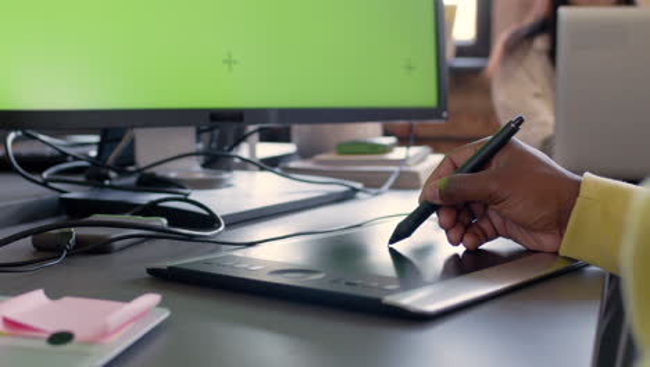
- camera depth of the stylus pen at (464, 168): 103.8 centimeters
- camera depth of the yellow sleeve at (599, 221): 98.8 centimeters
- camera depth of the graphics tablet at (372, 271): 88.1 centimeters
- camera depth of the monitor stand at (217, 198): 123.5 centimeters
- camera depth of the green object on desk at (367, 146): 165.7 centimeters
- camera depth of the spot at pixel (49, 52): 113.2 centimeters
